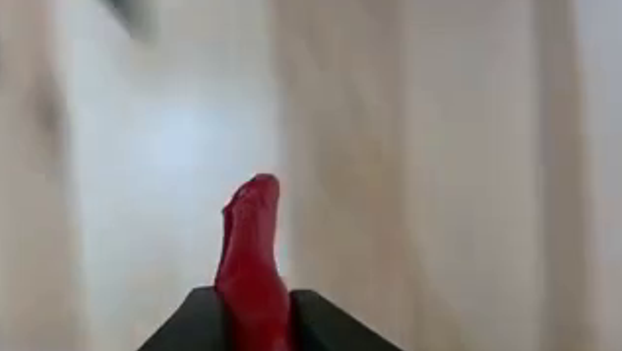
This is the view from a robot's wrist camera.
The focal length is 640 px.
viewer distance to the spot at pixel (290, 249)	25 cm
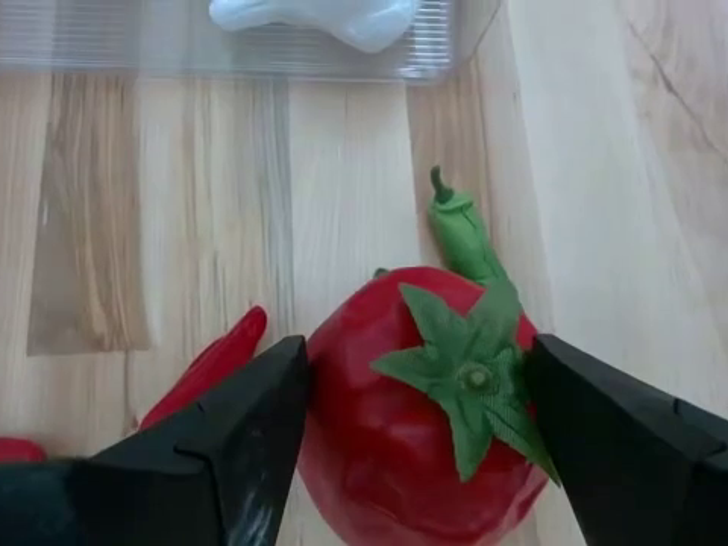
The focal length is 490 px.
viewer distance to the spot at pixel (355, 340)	10 cm
